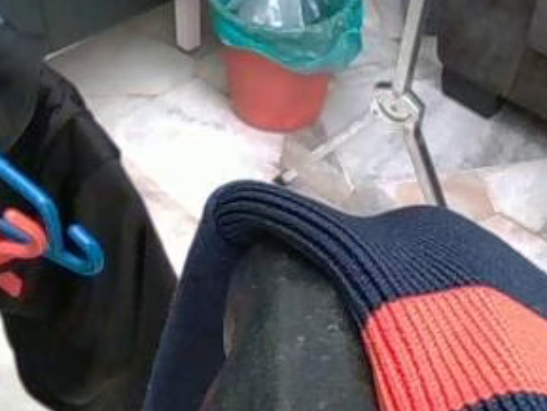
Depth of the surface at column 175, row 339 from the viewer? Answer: 12.0 cm.
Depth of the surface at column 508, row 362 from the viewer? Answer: 6.4 cm.
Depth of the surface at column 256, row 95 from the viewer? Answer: 141.3 cm.
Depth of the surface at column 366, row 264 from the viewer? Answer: 7.3 cm.
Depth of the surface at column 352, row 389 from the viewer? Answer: 6.3 cm.
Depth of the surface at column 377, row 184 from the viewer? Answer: 140.4 cm.
